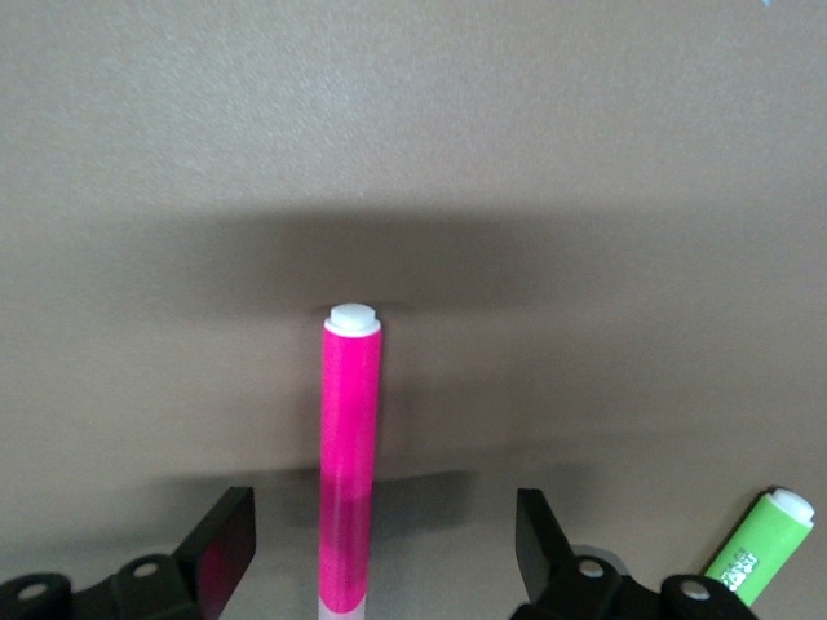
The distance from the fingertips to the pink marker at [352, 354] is 6.2 cm.
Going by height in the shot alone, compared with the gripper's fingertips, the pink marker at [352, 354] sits higher.
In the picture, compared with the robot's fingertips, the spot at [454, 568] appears lower.
